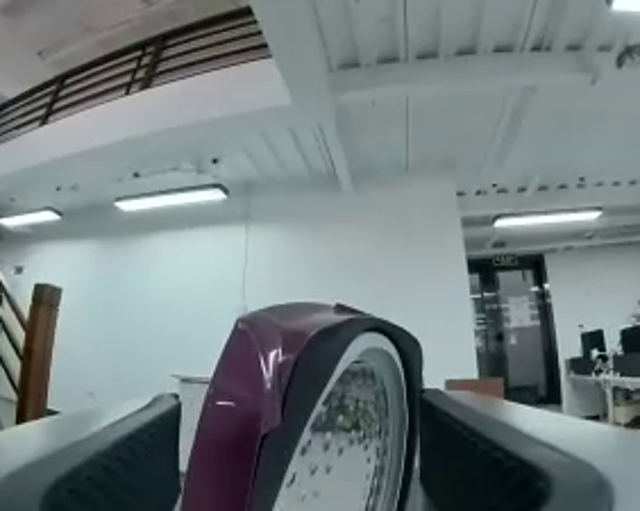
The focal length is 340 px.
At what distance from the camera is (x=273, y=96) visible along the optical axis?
196.5 centimetres

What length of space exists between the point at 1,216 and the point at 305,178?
390.7cm

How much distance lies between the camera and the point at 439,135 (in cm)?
260.5

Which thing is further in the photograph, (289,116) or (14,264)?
(14,264)

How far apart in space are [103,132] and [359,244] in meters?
2.300

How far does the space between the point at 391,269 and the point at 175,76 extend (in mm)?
2439

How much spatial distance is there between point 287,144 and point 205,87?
83.6 cm

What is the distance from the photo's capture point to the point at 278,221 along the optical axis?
10.416 feet

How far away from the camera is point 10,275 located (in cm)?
377.1

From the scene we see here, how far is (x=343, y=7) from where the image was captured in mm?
1524

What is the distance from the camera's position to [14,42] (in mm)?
4317

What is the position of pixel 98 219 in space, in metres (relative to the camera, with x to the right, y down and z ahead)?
(-2.671, -0.409, 3.674)

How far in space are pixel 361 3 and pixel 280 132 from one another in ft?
4.106

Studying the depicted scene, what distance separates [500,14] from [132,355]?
402.0 cm

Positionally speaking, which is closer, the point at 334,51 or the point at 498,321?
the point at 334,51

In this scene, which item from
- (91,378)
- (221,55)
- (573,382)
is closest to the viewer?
(221,55)

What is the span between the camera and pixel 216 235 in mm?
3272

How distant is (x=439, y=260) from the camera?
2.819 m

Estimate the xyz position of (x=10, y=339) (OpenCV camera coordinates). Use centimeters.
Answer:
(-222.6, 65.5, 193.7)

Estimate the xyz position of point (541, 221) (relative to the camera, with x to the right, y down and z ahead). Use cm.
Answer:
(219.6, -30.9, 308.8)

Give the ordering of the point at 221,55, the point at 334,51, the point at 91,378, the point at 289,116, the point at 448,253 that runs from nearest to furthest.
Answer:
1. the point at 334,51
2. the point at 289,116
3. the point at 221,55
4. the point at 448,253
5. the point at 91,378

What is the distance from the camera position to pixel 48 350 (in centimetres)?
190.7

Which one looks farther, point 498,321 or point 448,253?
point 498,321
